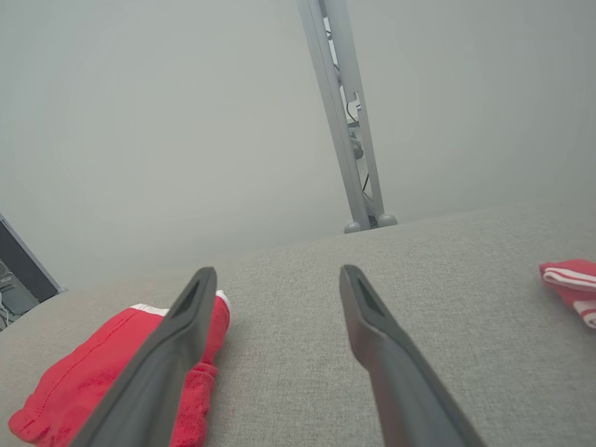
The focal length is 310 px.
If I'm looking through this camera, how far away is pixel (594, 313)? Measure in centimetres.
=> Around 19.5 centimetres.
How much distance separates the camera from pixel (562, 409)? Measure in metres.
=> 0.158 metres from the camera.
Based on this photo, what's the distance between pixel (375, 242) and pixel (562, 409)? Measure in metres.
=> That's roughly 0.236 metres.
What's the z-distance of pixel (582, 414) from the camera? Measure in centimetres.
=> Around 15.3 centimetres.
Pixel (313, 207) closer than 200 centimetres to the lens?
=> Yes.
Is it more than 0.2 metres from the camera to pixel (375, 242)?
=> Yes.
